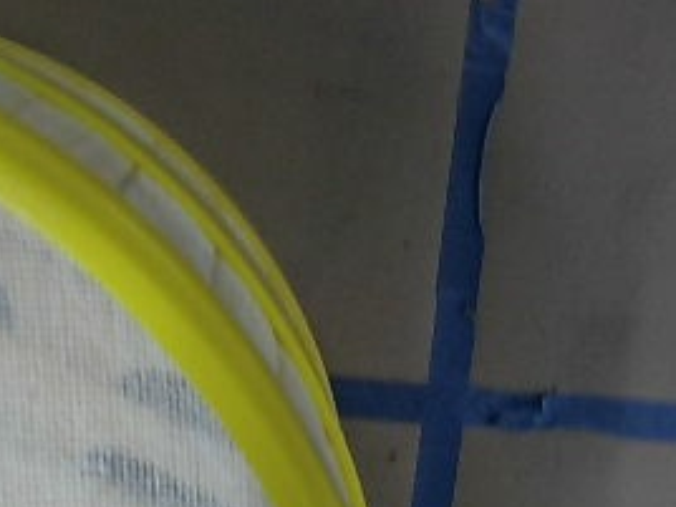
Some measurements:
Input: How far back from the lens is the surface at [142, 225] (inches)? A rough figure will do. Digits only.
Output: 6
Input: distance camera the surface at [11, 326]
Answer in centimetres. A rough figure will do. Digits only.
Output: 18
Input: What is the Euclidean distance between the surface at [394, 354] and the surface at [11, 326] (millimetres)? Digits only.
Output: 114
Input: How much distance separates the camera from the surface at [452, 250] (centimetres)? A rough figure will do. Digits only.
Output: 27
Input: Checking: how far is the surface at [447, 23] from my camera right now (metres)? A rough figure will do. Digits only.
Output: 0.26
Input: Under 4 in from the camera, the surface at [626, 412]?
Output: no
